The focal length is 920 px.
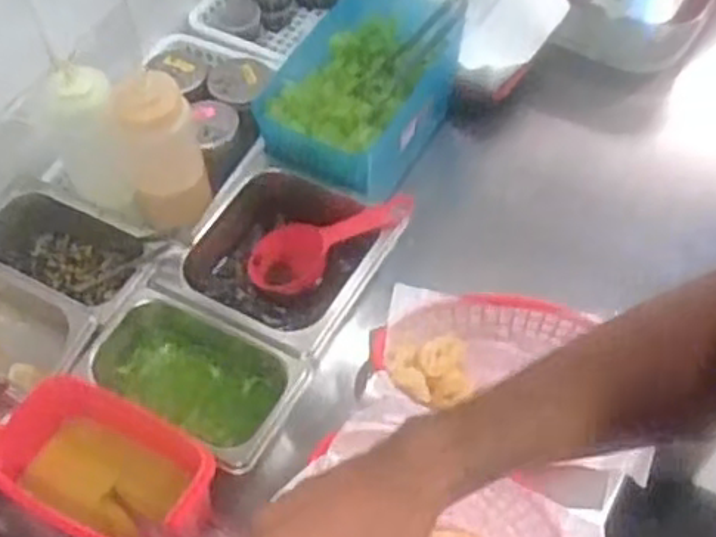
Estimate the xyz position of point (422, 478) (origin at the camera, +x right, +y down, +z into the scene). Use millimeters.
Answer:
(33, 107, 463)

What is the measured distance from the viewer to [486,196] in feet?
3.13

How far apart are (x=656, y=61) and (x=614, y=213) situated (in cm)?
17.2

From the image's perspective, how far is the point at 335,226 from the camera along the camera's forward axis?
32.68 inches

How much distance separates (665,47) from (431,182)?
12.45 inches

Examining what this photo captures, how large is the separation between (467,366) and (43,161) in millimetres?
429

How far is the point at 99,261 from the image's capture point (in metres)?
0.84

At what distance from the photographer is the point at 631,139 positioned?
101.3cm

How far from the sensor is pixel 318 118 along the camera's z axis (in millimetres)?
873

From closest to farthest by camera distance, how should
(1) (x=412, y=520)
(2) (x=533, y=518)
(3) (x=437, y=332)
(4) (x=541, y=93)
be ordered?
(1) (x=412, y=520) < (2) (x=533, y=518) < (3) (x=437, y=332) < (4) (x=541, y=93)

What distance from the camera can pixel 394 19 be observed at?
0.98 metres

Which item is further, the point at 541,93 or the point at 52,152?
the point at 541,93

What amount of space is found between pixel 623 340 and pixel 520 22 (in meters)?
0.56

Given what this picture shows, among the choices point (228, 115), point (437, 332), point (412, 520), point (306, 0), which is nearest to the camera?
point (412, 520)

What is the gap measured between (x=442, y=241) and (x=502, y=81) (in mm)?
178

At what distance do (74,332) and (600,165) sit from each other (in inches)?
22.65

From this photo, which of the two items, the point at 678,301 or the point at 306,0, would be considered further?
the point at 306,0

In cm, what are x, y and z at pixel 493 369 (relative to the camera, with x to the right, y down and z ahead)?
(11.5, 8.6, 77.6)

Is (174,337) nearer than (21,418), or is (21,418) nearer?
(21,418)

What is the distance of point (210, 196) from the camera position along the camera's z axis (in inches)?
34.61

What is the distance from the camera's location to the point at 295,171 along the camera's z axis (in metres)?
0.87

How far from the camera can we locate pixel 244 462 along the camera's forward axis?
689 mm

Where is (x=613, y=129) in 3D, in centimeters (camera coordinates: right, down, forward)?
(27.7, -15.0, 101.3)
